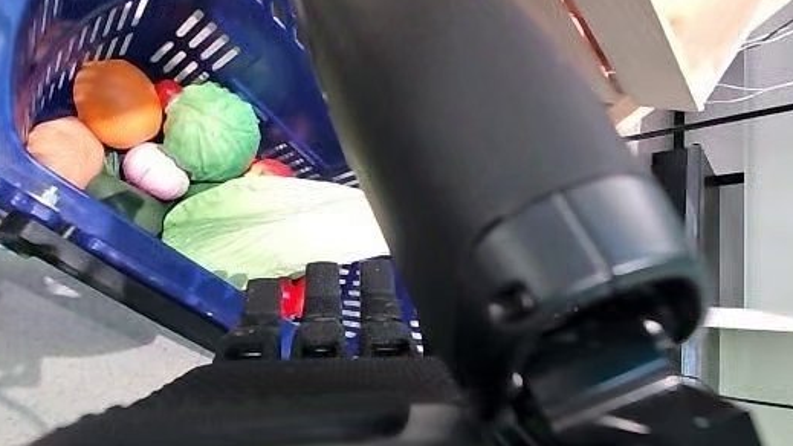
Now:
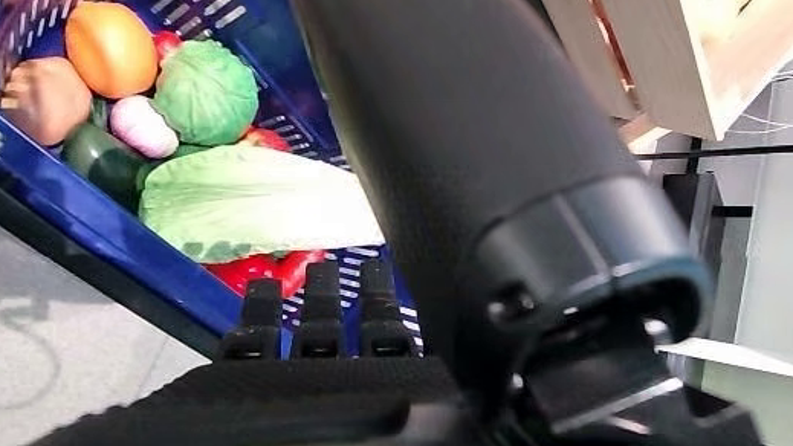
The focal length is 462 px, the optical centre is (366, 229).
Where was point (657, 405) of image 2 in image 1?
on the gripper
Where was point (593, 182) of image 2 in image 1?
on the gripper
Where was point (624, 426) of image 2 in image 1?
on the gripper
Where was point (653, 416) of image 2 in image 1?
on the gripper
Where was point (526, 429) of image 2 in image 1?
on the gripper
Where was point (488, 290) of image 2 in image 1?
on the gripper
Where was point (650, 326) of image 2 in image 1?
on the gripper
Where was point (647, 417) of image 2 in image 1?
on the gripper
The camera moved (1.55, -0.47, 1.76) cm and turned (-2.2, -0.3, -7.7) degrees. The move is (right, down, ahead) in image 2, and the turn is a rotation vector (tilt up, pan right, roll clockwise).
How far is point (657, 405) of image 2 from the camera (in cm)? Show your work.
In image 1: it moves with the camera, so can't triangulate
Estimated depth: about 5.4 cm
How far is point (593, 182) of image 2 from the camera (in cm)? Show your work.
In image 1: it moves with the camera, so can't triangulate
Estimated depth: about 5.3 cm
